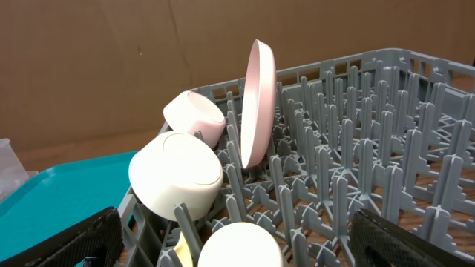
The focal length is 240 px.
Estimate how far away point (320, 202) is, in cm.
29.7
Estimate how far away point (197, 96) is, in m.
0.45
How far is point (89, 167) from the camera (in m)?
0.54
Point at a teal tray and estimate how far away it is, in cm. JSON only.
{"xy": [78, 188], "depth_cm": 47.6}
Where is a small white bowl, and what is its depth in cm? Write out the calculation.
Pixel: (175, 170)
Endpoints: (146, 145), (210, 209)
Apparent size = sqrt((210 - 146)^2 + (209 - 145)^2) = 91 px
True size: about 10.8 cm
Depth = focal length * true size / apparent size = 240 * 10.8 / 91 = 28.5 cm
